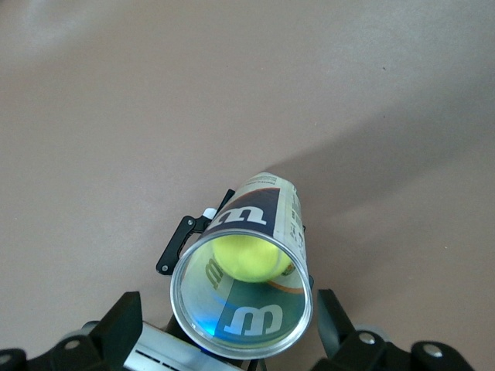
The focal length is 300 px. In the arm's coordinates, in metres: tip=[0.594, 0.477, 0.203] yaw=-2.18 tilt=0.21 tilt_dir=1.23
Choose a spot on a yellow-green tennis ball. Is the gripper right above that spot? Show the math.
Yellow-green tennis ball: at (248, 258)
Where the gripper would land: (245, 262)
Offset right in the picture ≈ 0.002 m
Offset up in the picture ≈ 0.003 m
Picture right, in the arm's axes = (cos(yaw), sin(yaw)) = (cos(-2.18), sin(-2.18)) = (-0.572, -0.820)
Picture up, in the arm's axes = (-sin(yaw), cos(yaw)) = (0.820, -0.572)
Move = offset right * picture right + offset up * picture up = 0.002 * (-0.572, -0.820) + 0.003 * (0.820, -0.572) = (0.001, -0.003) m
Goal = tip + move = (0.594, 0.477) + (0.001, -0.003) = (0.595, 0.474) m
Length of the move = sqrt(0.001^2 + (-0.003)^2) = 0.003 m
Lined up (within 0.02 m)? 0.003 < 0.02, so yes
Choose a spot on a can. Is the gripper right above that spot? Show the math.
Can: at (240, 318)
Where the gripper would land: (245, 262)
Offset right in the picture ≈ 0.001 m
Offset up in the picture ≈ -0.029 m
Picture right, in the arm's axes = (cos(yaw), sin(yaw)) = (cos(-2.18), sin(-2.18)) = (-0.572, -0.820)
Picture up, in the arm's axes = (-sin(yaw), cos(yaw)) = (0.820, -0.572)
Move = offset right * picture right + offset up * picture up = 0.001 * (-0.572, -0.820) + (-0.029) * (0.820, -0.572) = (-0.024, 0.016) m
Goal = tip + move = (0.594, 0.477) + (-0.024, 0.016) = (0.570, 0.493) m
Length of the move = sqrt((-0.024)^2 + 0.016^2) = 0.029 m
Lined up (within 0.02 m)? 0.029 >= 0.02, so no
